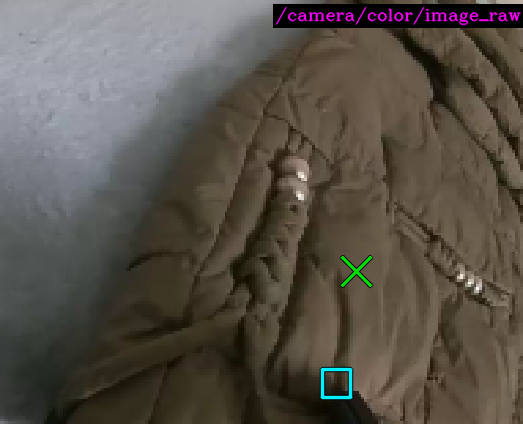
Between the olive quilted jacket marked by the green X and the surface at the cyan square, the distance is 1.6 inches.
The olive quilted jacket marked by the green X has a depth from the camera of 5.3 inches.
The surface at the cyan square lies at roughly 4.4 inches from the camera.
